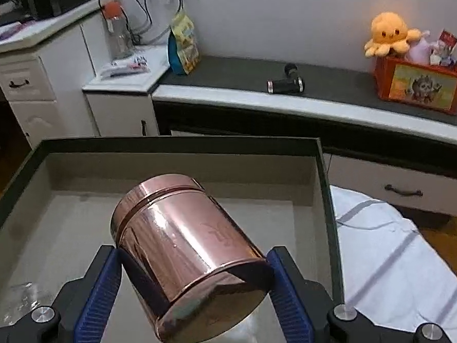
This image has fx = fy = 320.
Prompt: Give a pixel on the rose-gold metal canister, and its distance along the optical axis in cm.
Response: <187, 258>, 9.1 centimetres

